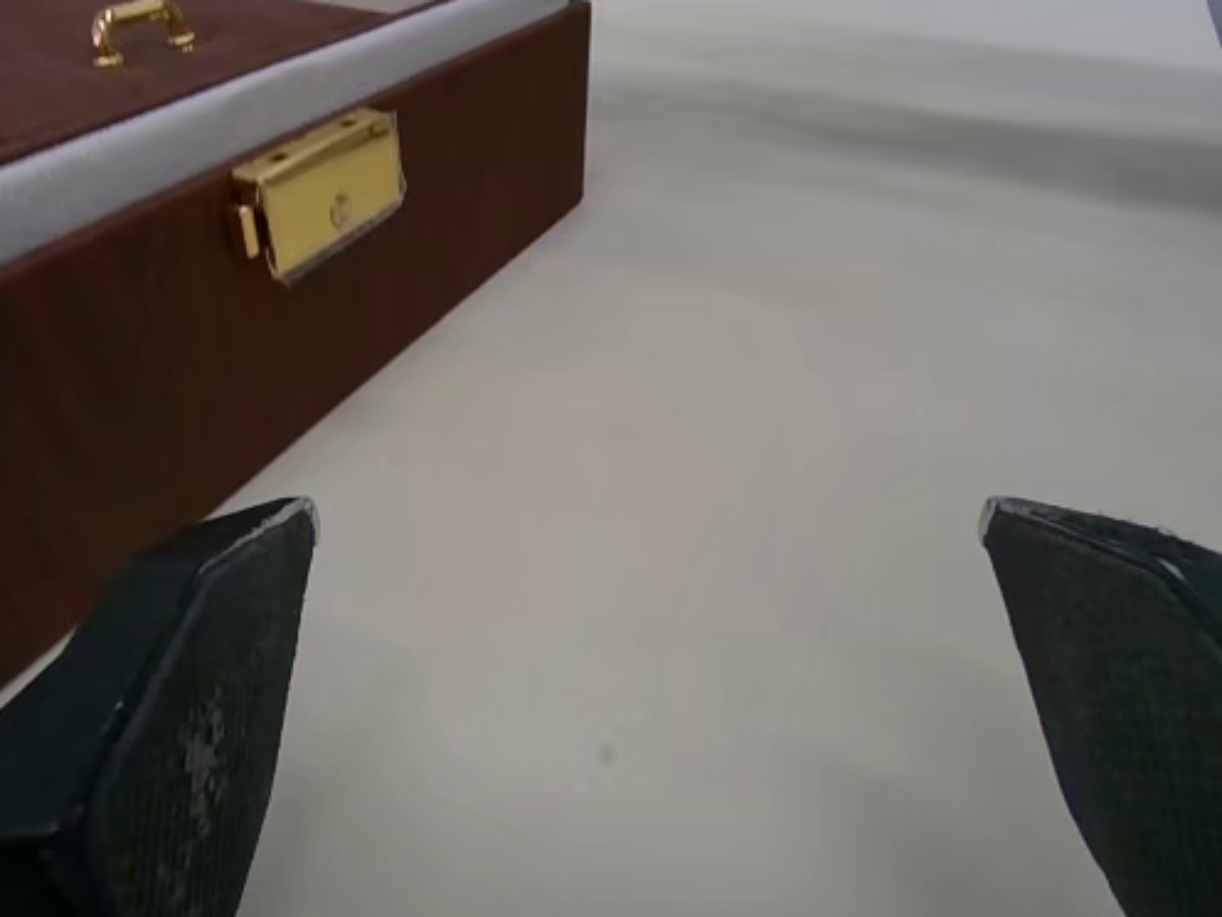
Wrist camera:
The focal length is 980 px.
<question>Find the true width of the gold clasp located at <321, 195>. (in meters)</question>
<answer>Approx. 0.018m.</answer>
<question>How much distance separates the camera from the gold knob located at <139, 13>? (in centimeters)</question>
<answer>Approx. 15.2cm.</answer>
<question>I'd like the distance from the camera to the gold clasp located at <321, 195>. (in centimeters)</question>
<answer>Approx. 15.1cm.</answer>
